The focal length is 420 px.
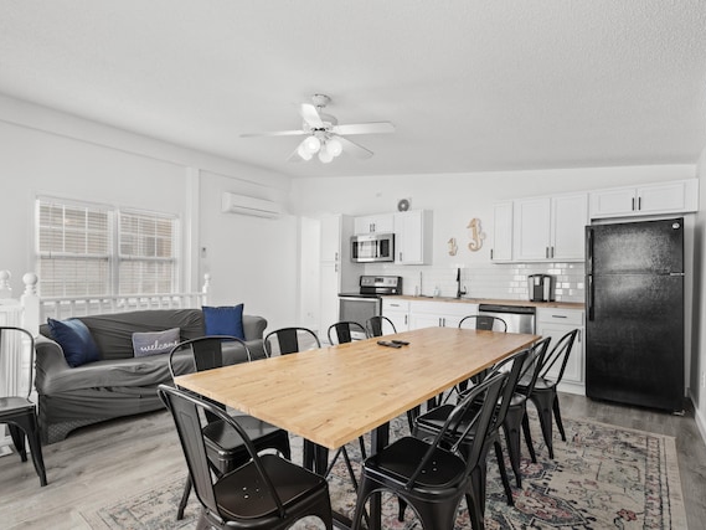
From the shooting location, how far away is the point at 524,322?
4.59m

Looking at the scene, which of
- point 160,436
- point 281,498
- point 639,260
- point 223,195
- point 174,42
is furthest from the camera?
point 223,195

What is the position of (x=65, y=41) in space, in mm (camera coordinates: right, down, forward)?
(-1851, -1436, 2714)

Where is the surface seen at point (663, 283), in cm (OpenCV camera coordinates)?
(282, 17, 382)

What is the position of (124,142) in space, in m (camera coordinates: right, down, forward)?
(-2.53, -1.36, 4.67)

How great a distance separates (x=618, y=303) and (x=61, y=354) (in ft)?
16.0

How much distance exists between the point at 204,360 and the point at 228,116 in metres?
2.46

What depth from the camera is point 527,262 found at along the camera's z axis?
508 cm

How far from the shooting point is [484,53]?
2499mm

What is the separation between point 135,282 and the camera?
4919mm

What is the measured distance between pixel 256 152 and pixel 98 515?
162 inches

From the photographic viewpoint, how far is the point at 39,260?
4.15 meters

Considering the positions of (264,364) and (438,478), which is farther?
(264,364)

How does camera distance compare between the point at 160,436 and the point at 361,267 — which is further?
the point at 361,267

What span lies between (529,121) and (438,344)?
2.03 meters

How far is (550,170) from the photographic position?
5.06 m

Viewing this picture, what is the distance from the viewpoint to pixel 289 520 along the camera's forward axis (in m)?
1.39

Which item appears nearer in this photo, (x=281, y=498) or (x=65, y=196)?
(x=281, y=498)

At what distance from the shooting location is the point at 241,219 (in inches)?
238

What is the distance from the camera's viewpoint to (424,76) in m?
2.85

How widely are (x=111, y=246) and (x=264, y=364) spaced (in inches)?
132

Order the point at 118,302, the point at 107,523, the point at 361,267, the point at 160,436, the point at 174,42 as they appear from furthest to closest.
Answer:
the point at 361,267, the point at 118,302, the point at 160,436, the point at 174,42, the point at 107,523

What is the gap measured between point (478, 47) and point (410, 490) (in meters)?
2.33
